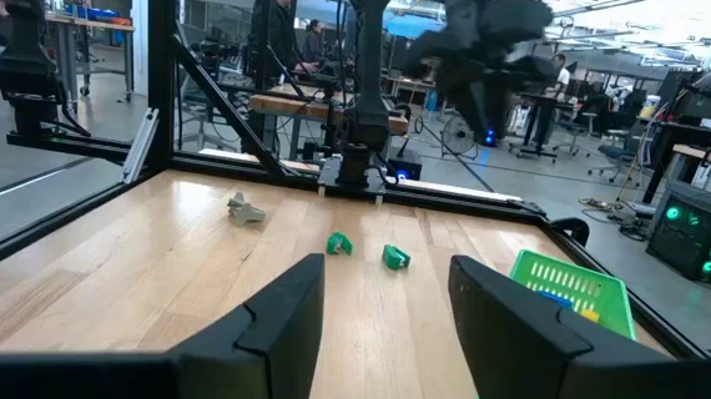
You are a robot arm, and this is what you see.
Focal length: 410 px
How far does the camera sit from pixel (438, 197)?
About 0.793 meters

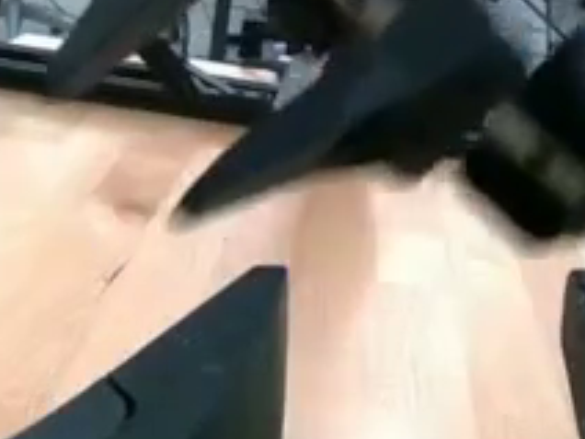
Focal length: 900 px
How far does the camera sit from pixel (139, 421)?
About 0.070 meters

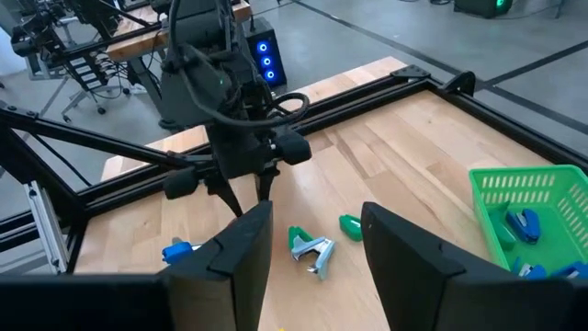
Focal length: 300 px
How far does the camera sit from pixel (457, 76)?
About 0.559 meters

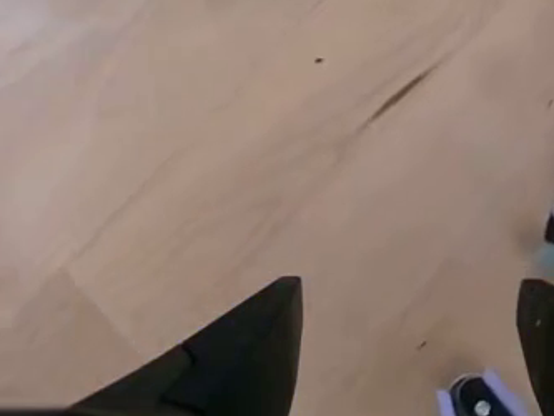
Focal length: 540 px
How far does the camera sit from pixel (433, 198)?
About 0.170 meters

